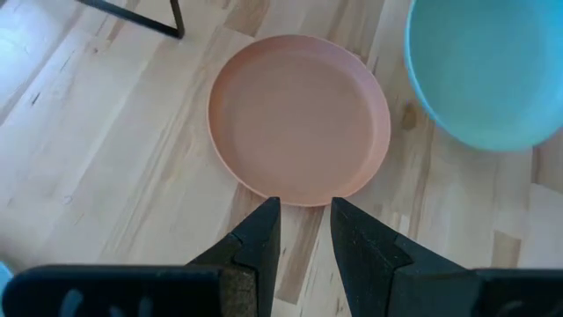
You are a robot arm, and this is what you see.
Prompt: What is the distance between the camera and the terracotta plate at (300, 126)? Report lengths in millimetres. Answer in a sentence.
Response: The estimated depth of the terracotta plate at (300, 126) from the camera is 304 mm.

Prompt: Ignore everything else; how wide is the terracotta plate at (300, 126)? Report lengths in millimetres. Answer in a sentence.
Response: The estimated width of the terracotta plate at (300, 126) is 188 mm.

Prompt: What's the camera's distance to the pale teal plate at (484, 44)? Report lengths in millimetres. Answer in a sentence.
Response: In camera coordinates, the pale teal plate at (484, 44) has a depth of 286 mm.

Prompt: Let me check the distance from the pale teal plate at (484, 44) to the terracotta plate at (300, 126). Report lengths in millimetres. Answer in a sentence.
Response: A string stretched from the pale teal plate at (484, 44) to the terracotta plate at (300, 126) would measure 203 mm.

